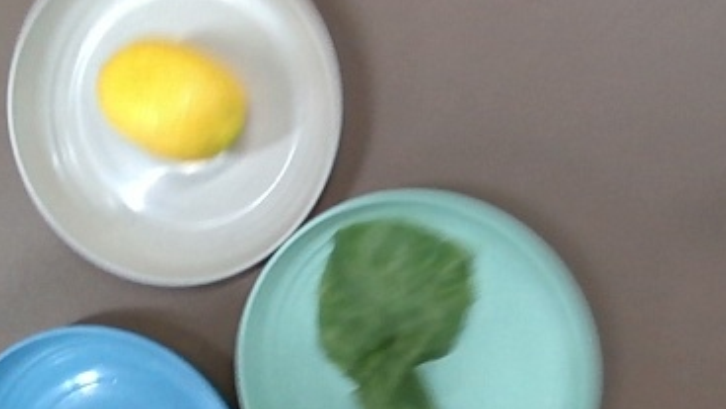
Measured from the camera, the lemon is 388 millimeters away.
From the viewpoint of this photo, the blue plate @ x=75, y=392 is 459 millimeters away.
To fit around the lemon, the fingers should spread 77 millimeters.
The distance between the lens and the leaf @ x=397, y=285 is 417 millimeters.
